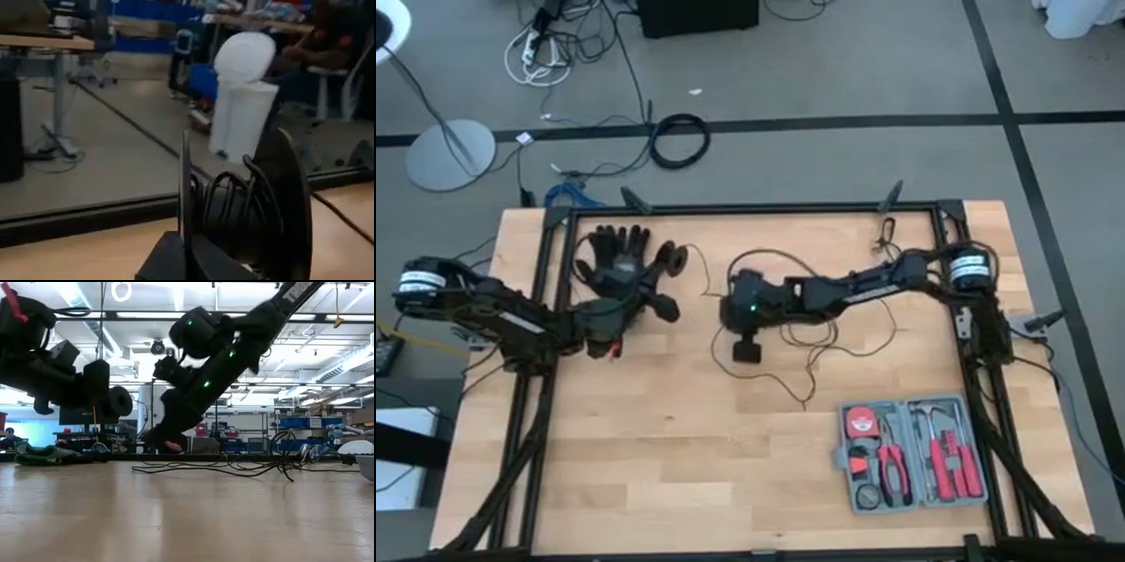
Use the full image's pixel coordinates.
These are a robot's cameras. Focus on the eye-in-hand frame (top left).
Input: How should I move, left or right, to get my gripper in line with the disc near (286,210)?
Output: Right.
